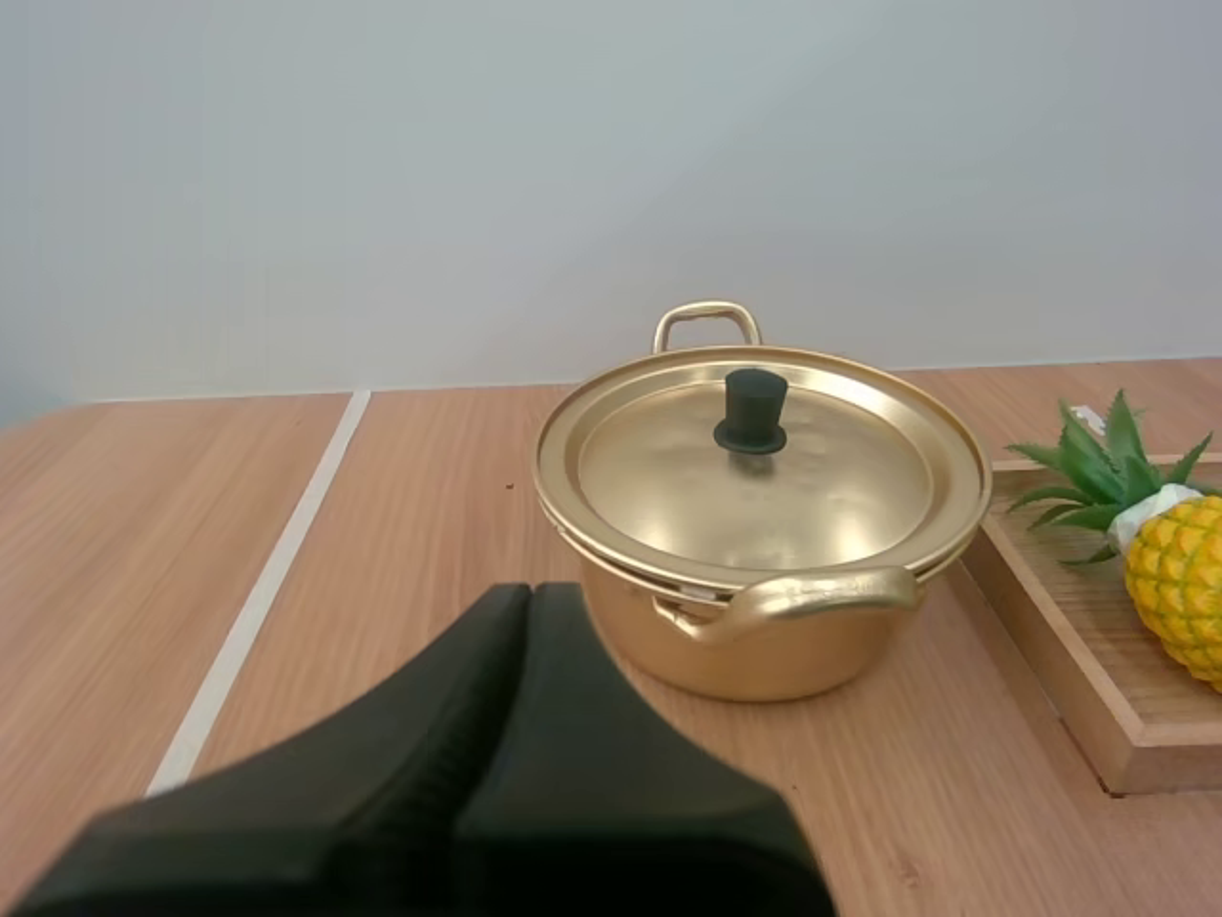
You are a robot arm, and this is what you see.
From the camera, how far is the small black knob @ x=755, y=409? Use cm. Around 26.8 centimetres.
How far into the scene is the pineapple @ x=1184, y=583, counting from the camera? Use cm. Around 25.0 centimetres.
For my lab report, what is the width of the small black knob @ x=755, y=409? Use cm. Around 2.1 centimetres.
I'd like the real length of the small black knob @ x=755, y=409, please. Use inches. Around 1.3 inches.
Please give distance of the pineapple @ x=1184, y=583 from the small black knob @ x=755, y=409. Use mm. Around 157 millimetres.
